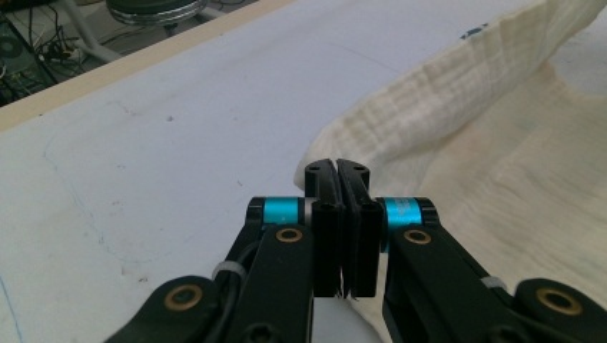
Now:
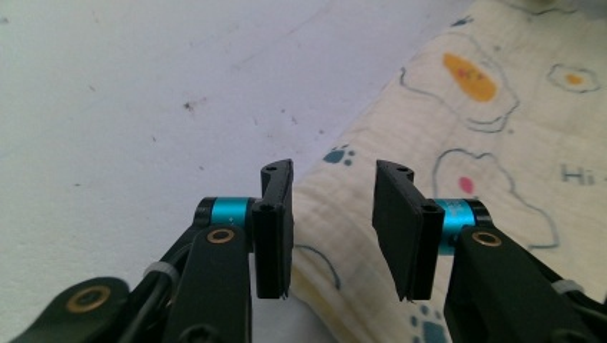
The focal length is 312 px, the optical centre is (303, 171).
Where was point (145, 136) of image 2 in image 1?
hidden
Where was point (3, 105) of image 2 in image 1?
[178, 194]
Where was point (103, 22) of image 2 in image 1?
[239, 118]
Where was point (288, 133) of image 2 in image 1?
hidden
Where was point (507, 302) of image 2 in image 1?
on the gripper
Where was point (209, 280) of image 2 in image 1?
on the gripper
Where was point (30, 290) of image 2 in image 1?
out of view
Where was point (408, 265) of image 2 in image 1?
on the gripper
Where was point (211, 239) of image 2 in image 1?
on the gripper
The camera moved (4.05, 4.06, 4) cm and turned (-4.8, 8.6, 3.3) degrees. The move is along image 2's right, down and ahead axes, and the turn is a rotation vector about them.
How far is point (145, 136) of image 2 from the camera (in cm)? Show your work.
Match in image 1: hidden, so can't triangulate
Depth by eye ≈ 15.9 cm
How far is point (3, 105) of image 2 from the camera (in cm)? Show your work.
Match in image 1: (178, 194)
Lens distortion: small
Corrected for the turn = (178, 194) rotated by (4.8, -8.6, -3.3) degrees = (121, 178)
Shift in x = 121 - 3 = 118 px
Pixels from centre = 121 - 303 = -182 px
Depth = (focal length × move right - pixels from centre × move ahead) / shift = (312 × 4.05 - (-182) × 4) / 118 = (1263.6 - (-728)) / 118 = 1991.6 / 118 = 16.9 cm
